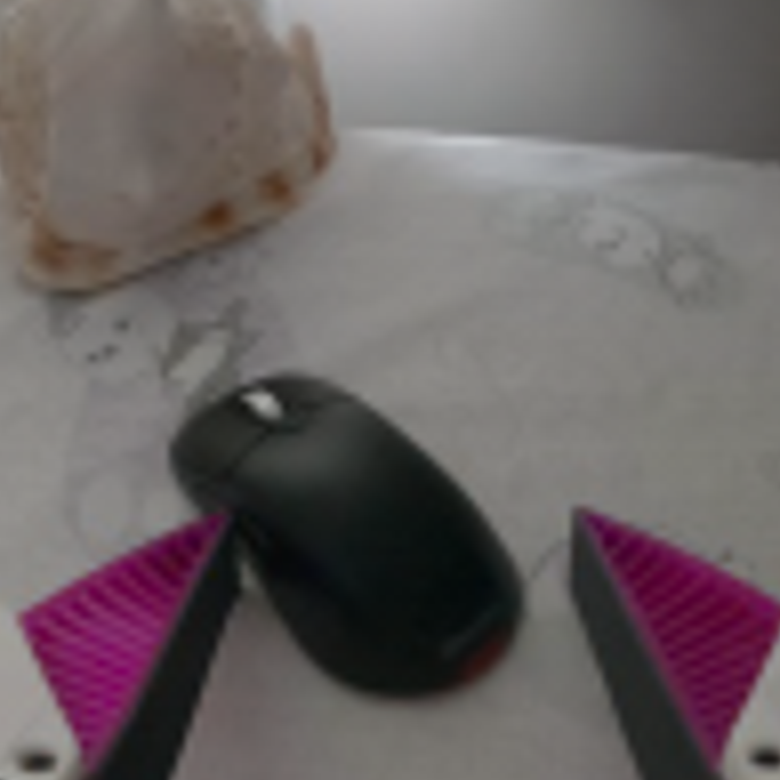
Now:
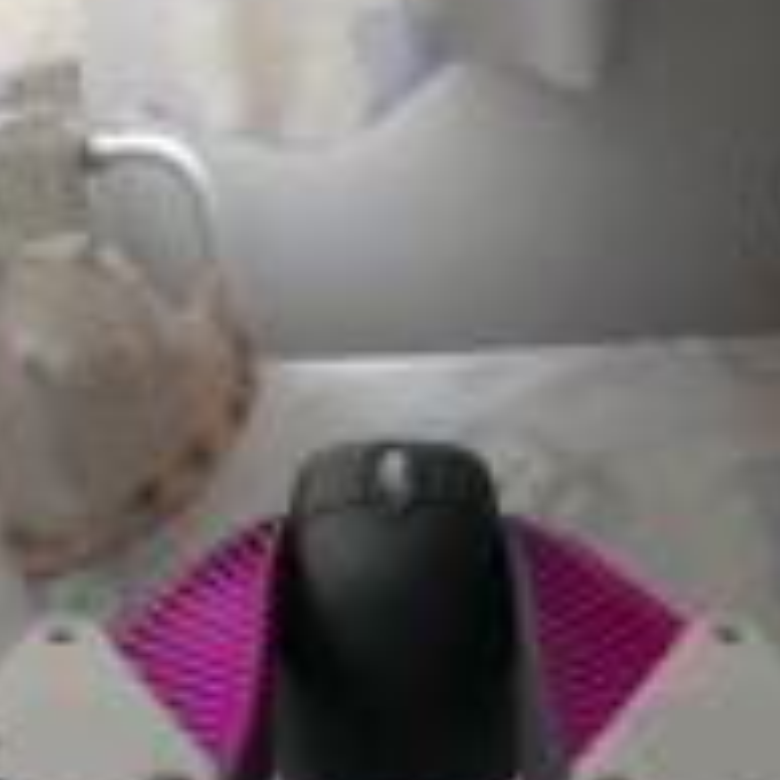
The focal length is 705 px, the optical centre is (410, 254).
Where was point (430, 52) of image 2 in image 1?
out of view
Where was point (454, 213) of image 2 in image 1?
[513, 58]
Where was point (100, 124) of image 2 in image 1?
out of view
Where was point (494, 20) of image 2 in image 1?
out of view
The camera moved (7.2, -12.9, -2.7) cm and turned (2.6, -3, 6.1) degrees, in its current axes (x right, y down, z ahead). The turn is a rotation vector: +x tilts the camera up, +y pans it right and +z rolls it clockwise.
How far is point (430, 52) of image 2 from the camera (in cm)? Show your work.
In image 1: out of view, so can't triangulate
Estimated depth ≈ 56.4 cm
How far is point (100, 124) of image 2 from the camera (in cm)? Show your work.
In image 1: out of view, so can't triangulate
Estimated depth ≈ 59.9 cm
